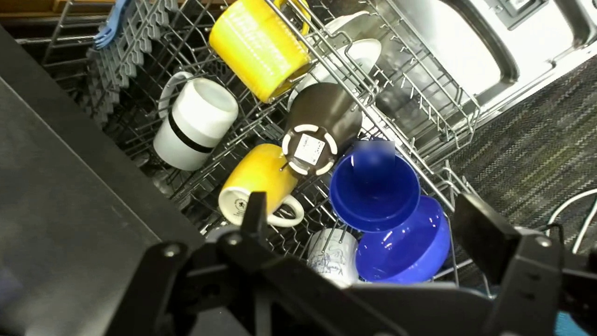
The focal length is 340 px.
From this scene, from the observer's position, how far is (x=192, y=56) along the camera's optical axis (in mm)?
523

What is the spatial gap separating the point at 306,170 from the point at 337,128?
0.058 m

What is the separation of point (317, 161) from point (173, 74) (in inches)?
11.96

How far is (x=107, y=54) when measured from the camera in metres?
0.421

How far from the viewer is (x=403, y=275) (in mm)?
397

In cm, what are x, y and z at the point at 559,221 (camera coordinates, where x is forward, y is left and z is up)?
(101.2, -77.2, -15.8)

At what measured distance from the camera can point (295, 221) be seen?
0.461 meters

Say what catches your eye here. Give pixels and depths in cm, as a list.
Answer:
- brown cup (322, 121): 37.0 cm
- blue cup (373, 200): 42.1 cm
- blue bowl (406, 244): 43.0 cm

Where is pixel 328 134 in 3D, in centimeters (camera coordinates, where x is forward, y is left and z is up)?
(36.2, -3.1, 3.6)

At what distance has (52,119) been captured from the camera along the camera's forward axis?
29.8 cm

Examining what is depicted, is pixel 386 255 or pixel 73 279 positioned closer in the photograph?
pixel 73 279

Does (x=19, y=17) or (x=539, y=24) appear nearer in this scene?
(x=19, y=17)

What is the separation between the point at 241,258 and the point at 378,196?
347mm

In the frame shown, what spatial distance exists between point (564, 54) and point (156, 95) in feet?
2.508

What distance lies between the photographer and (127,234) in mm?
315

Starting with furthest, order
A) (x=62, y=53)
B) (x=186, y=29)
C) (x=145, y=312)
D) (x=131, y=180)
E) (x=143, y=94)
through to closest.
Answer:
1. (x=143, y=94)
2. (x=186, y=29)
3. (x=62, y=53)
4. (x=131, y=180)
5. (x=145, y=312)

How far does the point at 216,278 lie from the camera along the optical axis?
0.364 ft

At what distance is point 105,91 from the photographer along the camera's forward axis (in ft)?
1.408
